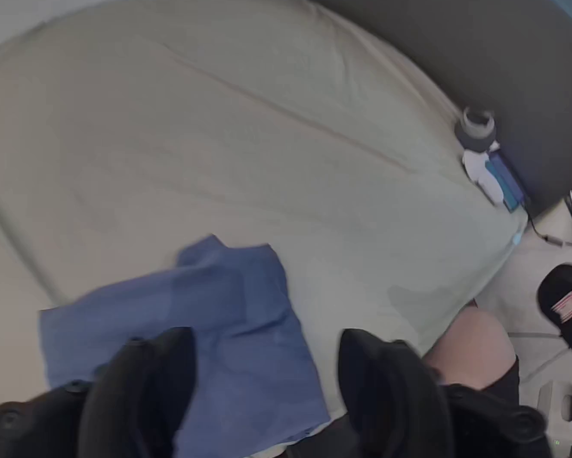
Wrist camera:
Is the point at (73, 180) nearer to the camera than the point at (200, 329), or the other way round? Answer in a sentence.
Answer:
The point at (200, 329) is closest.
Say which is nearer to the lens: the point at (424, 246) or the point at (350, 288). Tell me briefly.
Answer:
Should be the point at (350, 288).
What is the depth value of the point at (75, 297)? Answer in a sentence.
Answer:
The camera is 17.8cm from the point at (75, 297).
The point at (145, 67) vs the point at (221, 202): is the first one nearer the camera? Write 1 for yes and 0 for no.
Answer:
0
